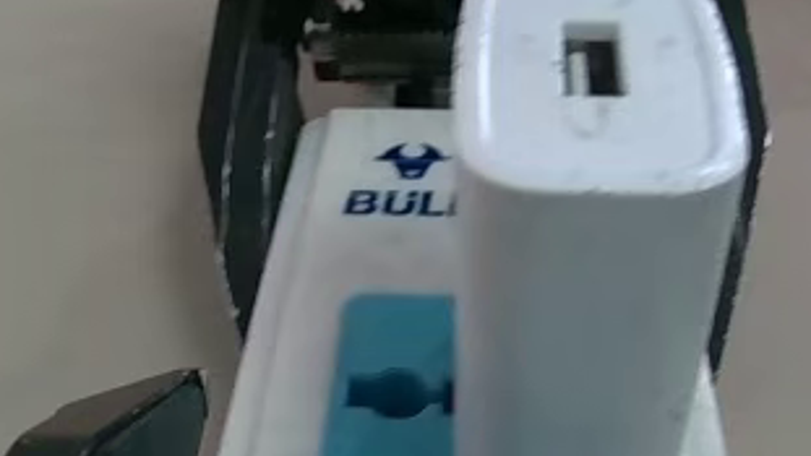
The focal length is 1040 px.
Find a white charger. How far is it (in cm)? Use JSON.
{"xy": [603, 235], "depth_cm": 7.8}
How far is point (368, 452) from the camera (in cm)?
11.2
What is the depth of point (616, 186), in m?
0.075
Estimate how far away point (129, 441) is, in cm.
8.5
